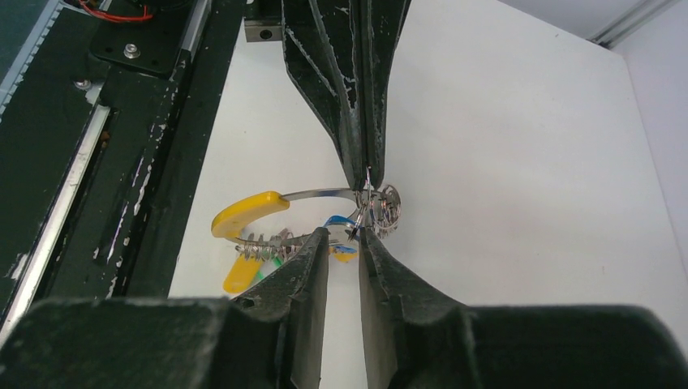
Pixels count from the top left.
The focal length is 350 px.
Depth to the point at (89, 55), please.
[A] 56.1 cm
[B] 32.3 cm
[B]
Calculate the distance from the point at (604, 189) to the point at (573, 190).
[A] 21.0 cm
[B] 7.1 cm
[C] 12.2 cm
[D] 36.0 cm
[B]
How far does the camera sit from the point at (573, 190)?
[A] 110.0 cm
[B] 50.3 cm
[C] 240.3 cm
[D] 23.0 cm
[B]
How far away from the viewer does the point at (604, 189) sit?
[A] 86.4 cm
[B] 52.9 cm
[C] 141.1 cm
[B]
